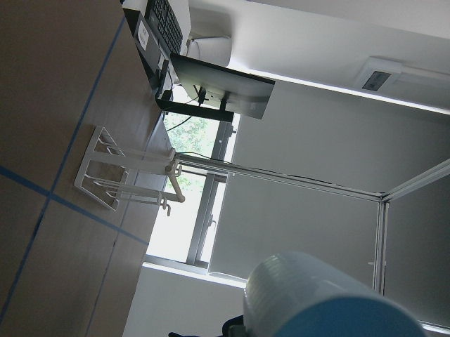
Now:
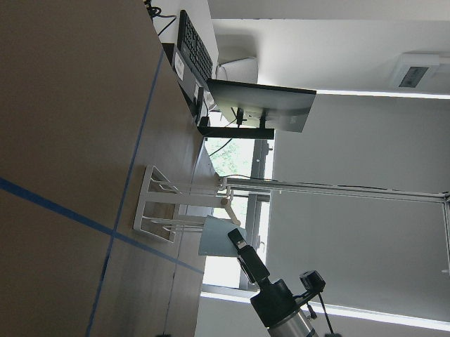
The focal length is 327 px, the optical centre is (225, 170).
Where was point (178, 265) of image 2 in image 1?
[120, 234]
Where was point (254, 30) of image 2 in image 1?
[231, 9]
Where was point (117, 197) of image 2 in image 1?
[57, 159]
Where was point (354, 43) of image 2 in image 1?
[326, 39]
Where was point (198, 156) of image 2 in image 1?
[154, 129]
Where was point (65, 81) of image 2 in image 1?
[7, 35]
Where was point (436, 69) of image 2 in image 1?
[397, 77]
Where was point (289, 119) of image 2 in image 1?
[249, 105]
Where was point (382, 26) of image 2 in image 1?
[354, 26]
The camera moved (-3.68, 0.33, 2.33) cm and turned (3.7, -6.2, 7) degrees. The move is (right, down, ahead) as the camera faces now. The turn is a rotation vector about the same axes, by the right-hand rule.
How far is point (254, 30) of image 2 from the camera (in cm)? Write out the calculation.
Match in image 1: (231, 9)
Lens distortion: small
With the camera's turn undone = (231, 9) rotated by (-3.7, 6.2, -7) degrees = (248, 32)
Disparity in x = 248 - 254 = -6 px, too small to triangulate
Depth ~ 225.1 cm
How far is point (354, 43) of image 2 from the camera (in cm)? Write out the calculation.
Match in image 1: (326, 39)
Lens distortion: small
With the camera's turn undone = (326, 39) rotated by (-3.7, 6.2, -7) degrees = (347, 45)
Disparity in x = 347 - 354 = -7 px, too small to triangulate
Depth ~ 226.1 cm
